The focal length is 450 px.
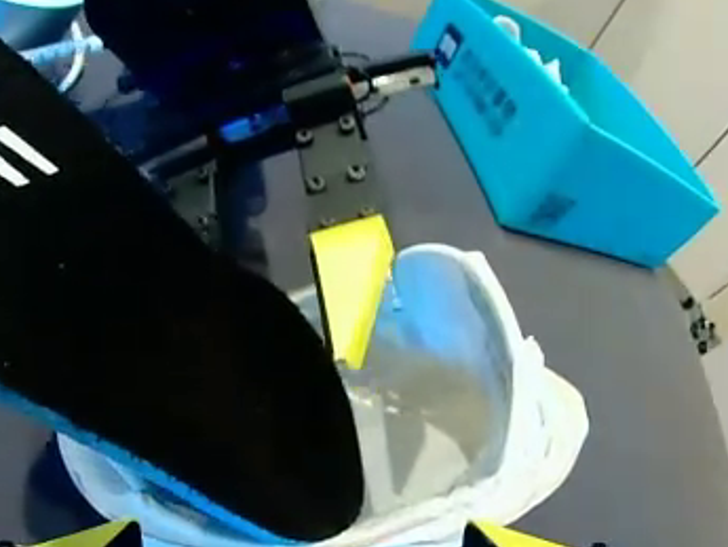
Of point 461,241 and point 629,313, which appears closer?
point 461,241

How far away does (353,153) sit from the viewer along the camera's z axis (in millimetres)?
143

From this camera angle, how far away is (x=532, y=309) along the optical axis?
0.369 metres

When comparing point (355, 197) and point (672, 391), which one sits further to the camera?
point (672, 391)

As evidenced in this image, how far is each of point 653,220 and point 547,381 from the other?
1.087ft

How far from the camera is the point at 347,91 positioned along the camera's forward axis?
14.7 cm

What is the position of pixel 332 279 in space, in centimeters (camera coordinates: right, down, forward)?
(-0.9, 0.2, 12.4)

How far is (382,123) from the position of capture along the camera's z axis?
46.0 centimetres

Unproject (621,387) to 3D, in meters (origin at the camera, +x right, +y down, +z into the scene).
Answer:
(0.247, 0.093, 0.362)

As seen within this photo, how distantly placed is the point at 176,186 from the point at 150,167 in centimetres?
1.3

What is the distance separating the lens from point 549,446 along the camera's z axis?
21.3cm

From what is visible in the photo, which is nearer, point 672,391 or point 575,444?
point 575,444

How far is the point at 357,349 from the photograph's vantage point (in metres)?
0.119

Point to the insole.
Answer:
[20,246]

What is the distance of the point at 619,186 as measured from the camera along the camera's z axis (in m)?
0.384

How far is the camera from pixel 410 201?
0.391m

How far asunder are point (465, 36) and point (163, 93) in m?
0.444

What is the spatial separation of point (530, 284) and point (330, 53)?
298mm
